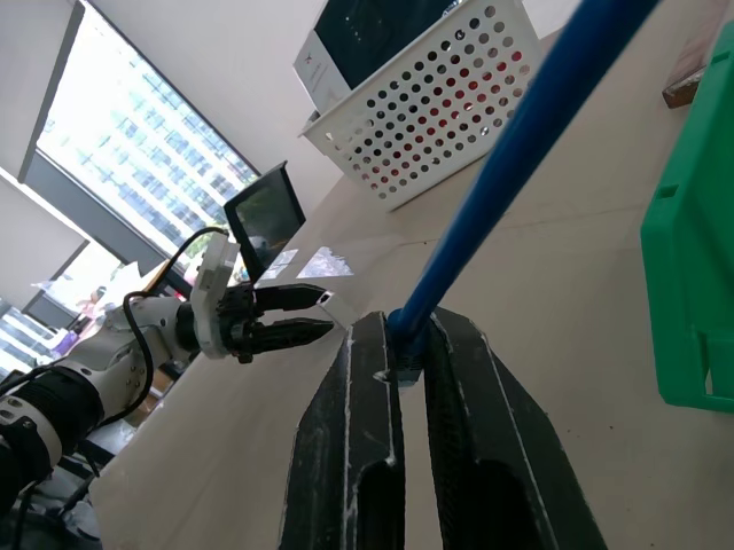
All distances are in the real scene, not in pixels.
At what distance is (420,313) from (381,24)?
48.9cm

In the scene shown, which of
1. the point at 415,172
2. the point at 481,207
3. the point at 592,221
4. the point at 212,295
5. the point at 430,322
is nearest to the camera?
the point at 481,207

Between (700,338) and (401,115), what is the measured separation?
15.42 inches

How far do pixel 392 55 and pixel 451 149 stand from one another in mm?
122

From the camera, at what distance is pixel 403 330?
0.085 meters

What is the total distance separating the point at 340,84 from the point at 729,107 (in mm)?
417

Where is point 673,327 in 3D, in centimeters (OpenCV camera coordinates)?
(10.3, 1.7, 14.6)

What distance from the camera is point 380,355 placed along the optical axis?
0.250 feet

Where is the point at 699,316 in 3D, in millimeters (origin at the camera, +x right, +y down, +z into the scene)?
(111, 13, 146)

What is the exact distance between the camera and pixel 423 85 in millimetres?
455

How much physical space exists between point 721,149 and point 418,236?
0.324m

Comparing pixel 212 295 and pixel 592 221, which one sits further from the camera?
pixel 212 295

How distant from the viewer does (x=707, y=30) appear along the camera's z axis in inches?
14.24

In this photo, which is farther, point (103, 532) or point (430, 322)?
point (103, 532)

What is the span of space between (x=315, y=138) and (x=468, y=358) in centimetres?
48.2

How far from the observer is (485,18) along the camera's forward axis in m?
0.405

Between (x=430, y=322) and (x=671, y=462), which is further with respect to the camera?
(x=671, y=462)

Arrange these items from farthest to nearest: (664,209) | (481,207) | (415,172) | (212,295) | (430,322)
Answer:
1. (415,172)
2. (212,295)
3. (664,209)
4. (430,322)
5. (481,207)

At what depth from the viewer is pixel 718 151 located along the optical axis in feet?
0.532

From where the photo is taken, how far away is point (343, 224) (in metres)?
0.703

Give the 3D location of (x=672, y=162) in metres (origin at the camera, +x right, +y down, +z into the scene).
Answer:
(0.112, -0.041, 0.160)

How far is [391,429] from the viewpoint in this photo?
0.062m

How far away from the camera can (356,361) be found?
7.5 centimetres
